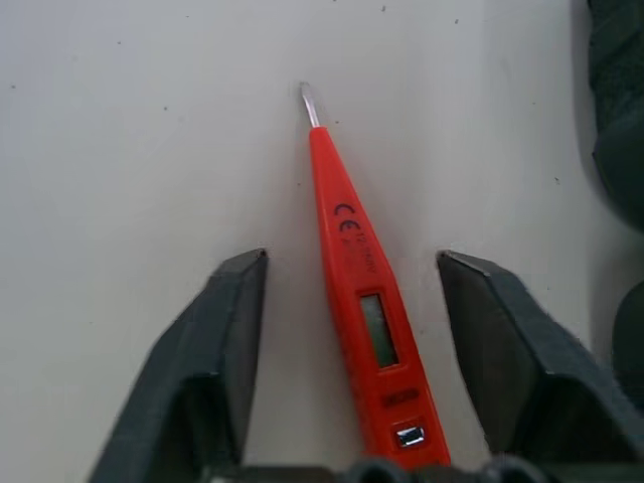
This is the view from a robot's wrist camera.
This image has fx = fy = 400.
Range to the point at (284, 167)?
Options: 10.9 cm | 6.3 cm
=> 10.9 cm
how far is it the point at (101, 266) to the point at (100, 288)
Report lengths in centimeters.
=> 0.5 cm
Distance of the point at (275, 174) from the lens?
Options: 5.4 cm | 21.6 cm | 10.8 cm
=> 10.8 cm
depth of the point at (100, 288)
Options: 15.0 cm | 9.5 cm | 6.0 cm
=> 9.5 cm
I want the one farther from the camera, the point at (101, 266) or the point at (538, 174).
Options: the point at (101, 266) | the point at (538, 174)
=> the point at (538, 174)
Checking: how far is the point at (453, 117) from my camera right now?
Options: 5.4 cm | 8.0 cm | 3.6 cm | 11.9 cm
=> 11.9 cm
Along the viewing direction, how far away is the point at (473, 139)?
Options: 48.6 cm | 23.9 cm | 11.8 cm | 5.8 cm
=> 11.8 cm
